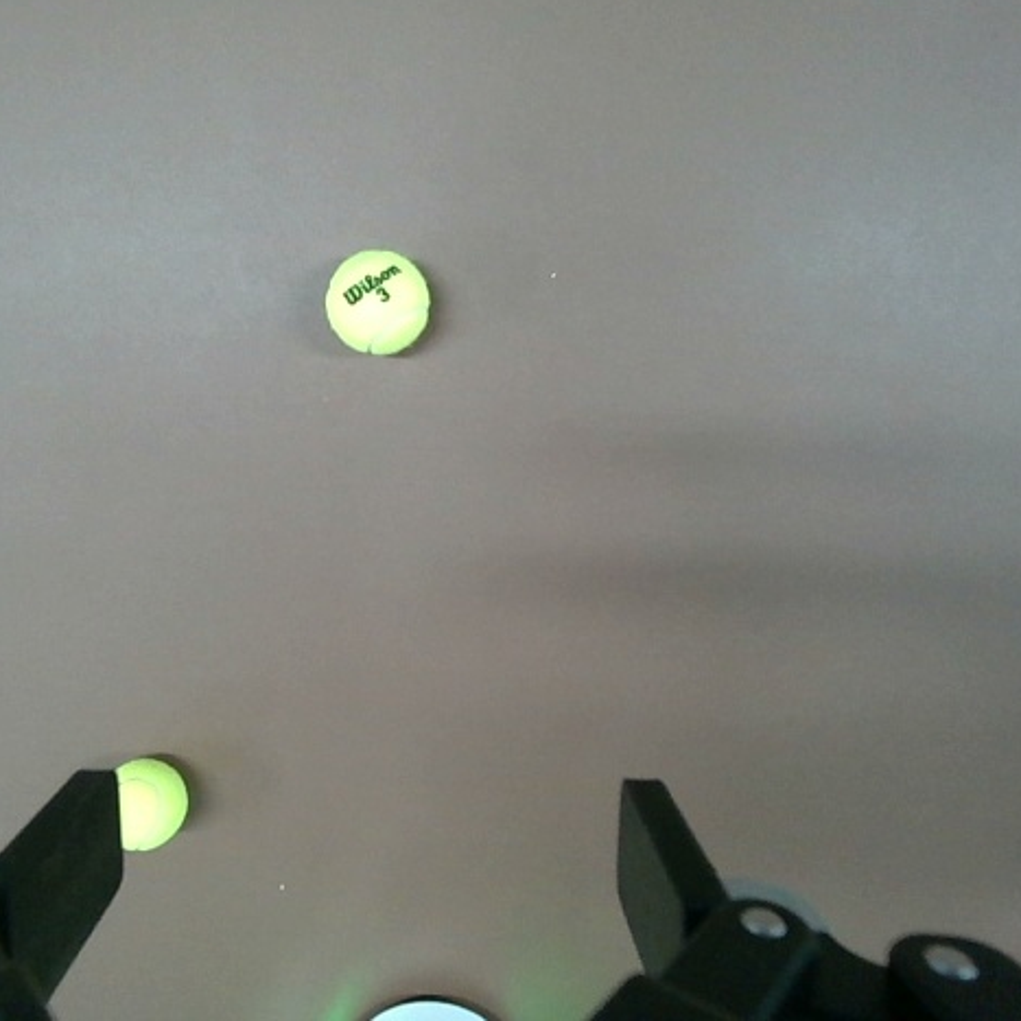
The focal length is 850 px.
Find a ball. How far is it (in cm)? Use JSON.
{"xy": [377, 298], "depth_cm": 54.2}
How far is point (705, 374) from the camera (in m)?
0.60
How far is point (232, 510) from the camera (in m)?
0.64
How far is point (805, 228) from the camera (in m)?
0.58
